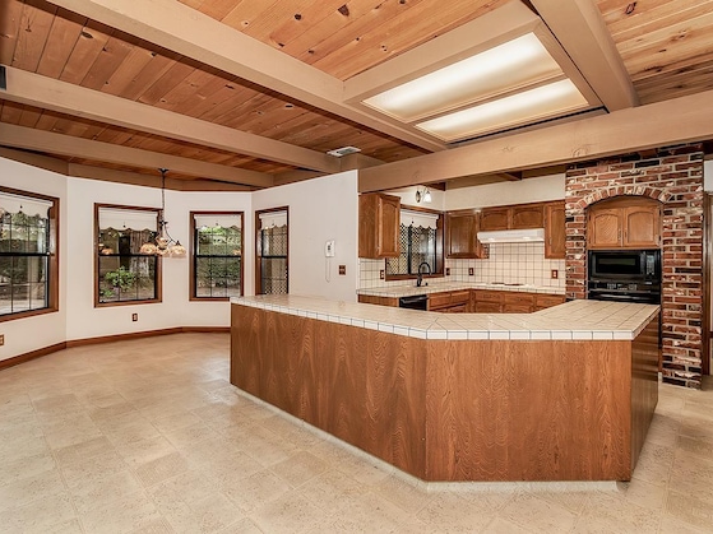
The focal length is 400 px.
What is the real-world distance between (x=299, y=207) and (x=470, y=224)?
2608 millimetres

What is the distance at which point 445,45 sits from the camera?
2155 millimetres

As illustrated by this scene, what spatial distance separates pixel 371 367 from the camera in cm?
251

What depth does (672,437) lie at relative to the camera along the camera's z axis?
112 inches

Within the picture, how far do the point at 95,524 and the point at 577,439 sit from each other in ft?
8.34

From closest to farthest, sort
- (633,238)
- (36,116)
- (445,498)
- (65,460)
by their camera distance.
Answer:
(445,498) < (65,460) < (36,116) < (633,238)

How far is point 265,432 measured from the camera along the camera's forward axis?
296cm

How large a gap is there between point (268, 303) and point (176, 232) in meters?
3.83

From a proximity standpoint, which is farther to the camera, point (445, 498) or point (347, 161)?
point (347, 161)

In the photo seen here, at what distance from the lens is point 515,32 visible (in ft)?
6.28

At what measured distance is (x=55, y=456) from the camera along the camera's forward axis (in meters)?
2.60

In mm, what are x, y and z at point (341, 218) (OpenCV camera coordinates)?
(-196, -622, 5097)

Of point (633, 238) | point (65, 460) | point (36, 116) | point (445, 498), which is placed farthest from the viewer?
point (633, 238)

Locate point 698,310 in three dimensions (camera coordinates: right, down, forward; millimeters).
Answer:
(3277, 416, 3814)

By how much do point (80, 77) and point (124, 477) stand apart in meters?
2.64

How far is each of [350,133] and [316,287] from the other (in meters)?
2.22

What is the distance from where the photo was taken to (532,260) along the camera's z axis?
18.8 feet

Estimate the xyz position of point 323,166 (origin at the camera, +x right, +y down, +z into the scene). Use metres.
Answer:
(-0.40, -1.23, 4.84)

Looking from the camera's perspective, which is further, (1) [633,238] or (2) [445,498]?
(1) [633,238]

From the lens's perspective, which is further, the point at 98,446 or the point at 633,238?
the point at 633,238

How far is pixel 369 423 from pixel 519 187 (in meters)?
4.37

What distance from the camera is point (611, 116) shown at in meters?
2.92

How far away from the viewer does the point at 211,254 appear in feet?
21.9
